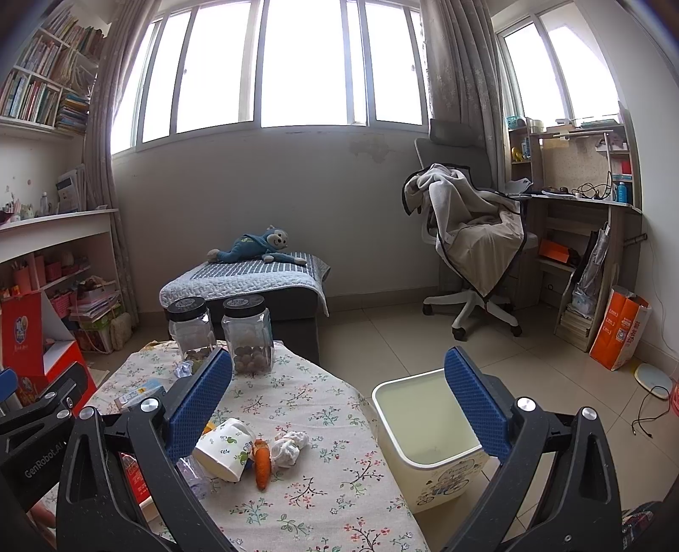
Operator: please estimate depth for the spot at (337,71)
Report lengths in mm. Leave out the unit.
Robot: 1211
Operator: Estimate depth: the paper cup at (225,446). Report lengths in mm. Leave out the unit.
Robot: 264
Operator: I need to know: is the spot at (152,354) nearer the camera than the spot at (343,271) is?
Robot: Yes
